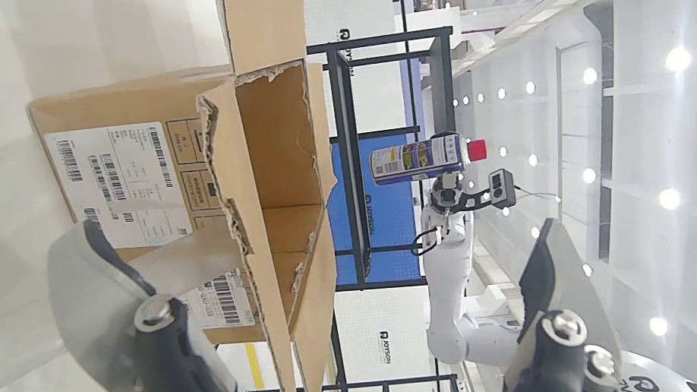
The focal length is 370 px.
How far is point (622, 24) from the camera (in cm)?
438.1
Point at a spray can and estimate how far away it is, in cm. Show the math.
Position in the image: (437, 155)
Endpoints: (371, 169), (485, 145)
Size in the image = √((485 − 371)² + (169 − 145)²) = 116 px
True size ≈ 19.4 cm
Distance from the camera = focal length × true size ÷ size in the image = 370 × 19.4 ÷ 116 = 61.9 cm
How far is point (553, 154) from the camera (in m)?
5.623
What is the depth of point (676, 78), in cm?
387.3
